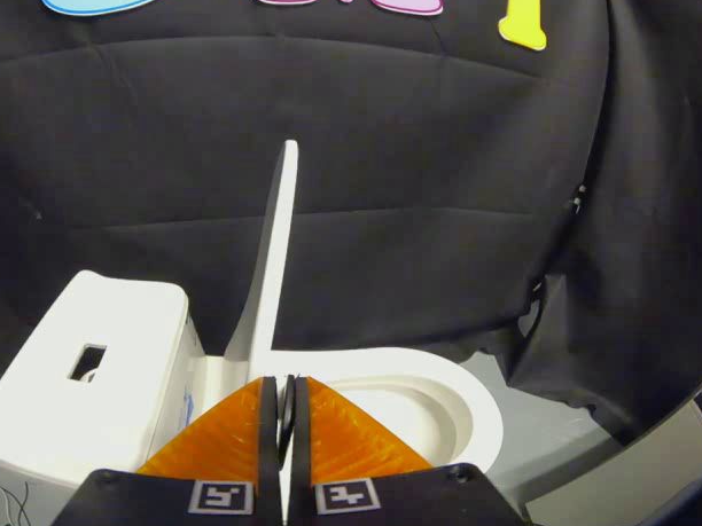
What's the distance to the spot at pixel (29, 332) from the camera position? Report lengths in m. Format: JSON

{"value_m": 0.701}

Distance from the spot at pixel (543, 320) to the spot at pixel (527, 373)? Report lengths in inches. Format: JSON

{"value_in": 8.8}

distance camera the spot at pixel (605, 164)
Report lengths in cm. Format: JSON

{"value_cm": 87.1}

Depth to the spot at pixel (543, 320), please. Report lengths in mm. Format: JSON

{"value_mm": 1182}

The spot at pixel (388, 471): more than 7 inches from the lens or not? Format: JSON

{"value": false}

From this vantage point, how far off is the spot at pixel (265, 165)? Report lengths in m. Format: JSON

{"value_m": 0.672}

